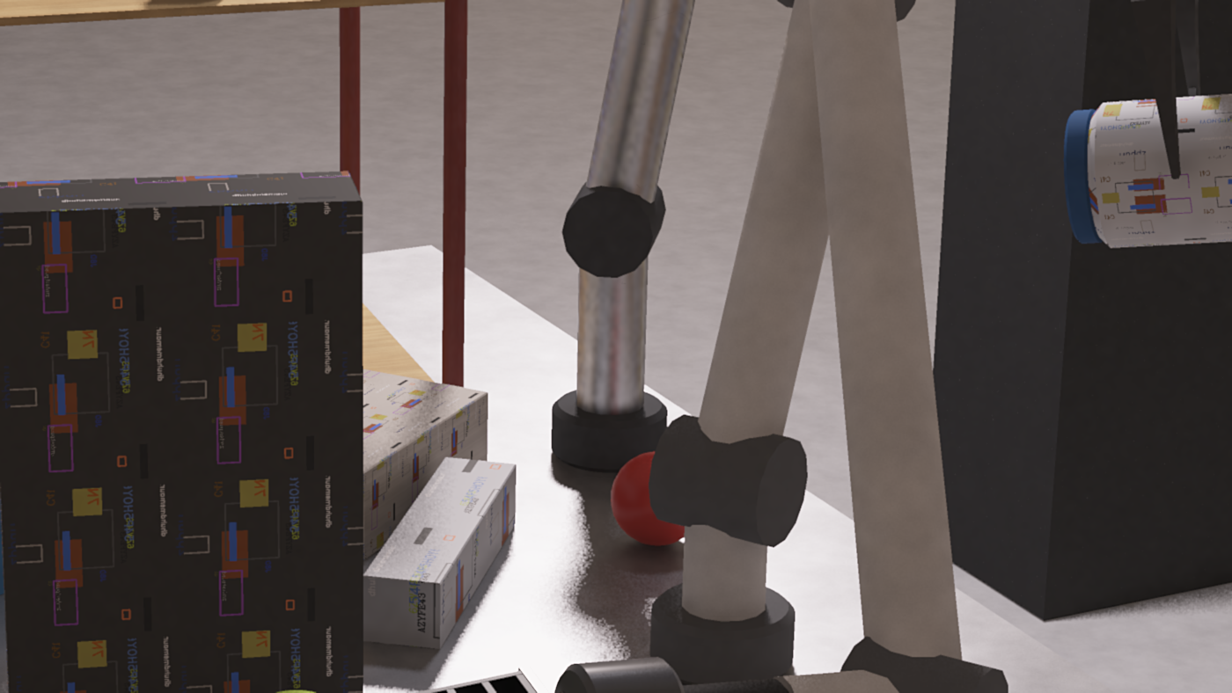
Prompt: 8.1ft — is the jar near (1138, 175) closer than that to the camera?
[A] Yes
[B] No
Response: A

Prompt: Which is nearest the camera out of the spot at (920, 240) and the box near (439, 553)?
[A] the box near (439, 553)
[B] the spot at (920, 240)
Response: A

Prompt: How far off is the box near (439, 553) from the spot at (651, 54)?
[A] 1ft
[B] 2ft
Response: A

Prompt: Along the viewing direction, how far away is the spot at (614, 469)?
[A] 5ft
[B] 3ft
[C] 7ft
Response: C

Prompt: Tell me which of the spot at (78, 506) and the spot at (651, 54) is more distant from the lens.
[A] the spot at (78, 506)
[B] the spot at (651, 54)
Response: B

